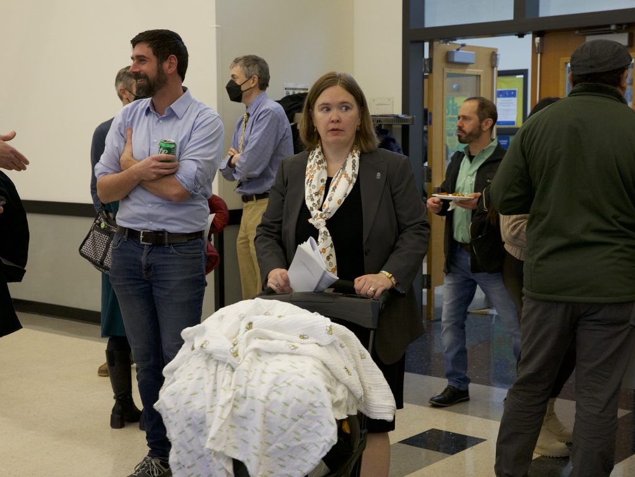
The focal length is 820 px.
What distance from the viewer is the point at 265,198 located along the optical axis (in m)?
5.82

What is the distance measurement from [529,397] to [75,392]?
3008 millimetres

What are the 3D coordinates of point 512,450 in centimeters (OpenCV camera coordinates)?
(77, 84, 325)

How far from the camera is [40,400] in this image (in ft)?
16.2

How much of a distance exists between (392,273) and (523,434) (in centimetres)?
95

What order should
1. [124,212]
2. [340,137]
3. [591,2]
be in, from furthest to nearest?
1. [591,2]
2. [124,212]
3. [340,137]

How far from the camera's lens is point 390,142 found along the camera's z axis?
6.01 meters

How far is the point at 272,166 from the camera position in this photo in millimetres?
5849

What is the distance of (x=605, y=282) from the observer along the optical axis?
295 centimetres

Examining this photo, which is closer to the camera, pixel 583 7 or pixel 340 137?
pixel 340 137

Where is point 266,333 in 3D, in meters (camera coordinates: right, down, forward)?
(-0.14, 0.25, 2.20)

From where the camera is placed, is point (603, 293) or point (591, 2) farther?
point (591, 2)

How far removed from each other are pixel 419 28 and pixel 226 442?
5.29m

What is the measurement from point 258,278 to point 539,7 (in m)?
2.95

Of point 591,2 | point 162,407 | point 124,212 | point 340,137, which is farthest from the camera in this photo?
point 591,2

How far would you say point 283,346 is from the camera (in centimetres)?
217

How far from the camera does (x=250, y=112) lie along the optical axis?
583cm

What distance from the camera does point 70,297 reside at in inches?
284

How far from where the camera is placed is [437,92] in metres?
7.04

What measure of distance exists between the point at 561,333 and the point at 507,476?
64 cm

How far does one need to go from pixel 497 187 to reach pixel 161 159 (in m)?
1.36

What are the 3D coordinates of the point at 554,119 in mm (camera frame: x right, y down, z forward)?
(872, -436, 3024)

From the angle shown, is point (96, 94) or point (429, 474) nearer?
point (429, 474)
